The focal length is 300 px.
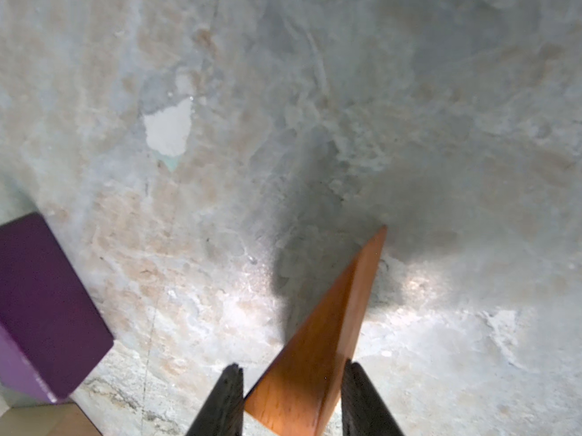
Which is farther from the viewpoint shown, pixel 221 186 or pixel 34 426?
pixel 34 426

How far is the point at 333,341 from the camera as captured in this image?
8.4 centimetres

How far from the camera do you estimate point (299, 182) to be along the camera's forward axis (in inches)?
3.45

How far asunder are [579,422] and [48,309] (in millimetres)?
192

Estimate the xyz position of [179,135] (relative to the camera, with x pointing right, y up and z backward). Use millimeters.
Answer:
(-32, 22, -88)

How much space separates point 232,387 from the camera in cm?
7.8

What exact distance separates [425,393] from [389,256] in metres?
0.06

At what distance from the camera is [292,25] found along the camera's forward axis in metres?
0.07

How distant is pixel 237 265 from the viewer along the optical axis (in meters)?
0.10

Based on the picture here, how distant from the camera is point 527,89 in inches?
2.82

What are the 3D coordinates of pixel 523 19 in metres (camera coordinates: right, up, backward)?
(0.051, 0.041, -0.067)

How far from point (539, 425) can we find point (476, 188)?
0.295ft

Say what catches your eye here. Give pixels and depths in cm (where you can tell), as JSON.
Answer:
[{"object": "purple wedge", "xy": [24, 304], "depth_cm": 10.2}, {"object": "brown wedge", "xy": [334, 315]}]

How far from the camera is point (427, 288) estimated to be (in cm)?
9.4

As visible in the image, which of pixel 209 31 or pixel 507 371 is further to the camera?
pixel 507 371

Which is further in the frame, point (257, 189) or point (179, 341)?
point (179, 341)

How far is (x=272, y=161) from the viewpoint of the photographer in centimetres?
8.7

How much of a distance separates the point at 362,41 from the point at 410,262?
5.9 cm
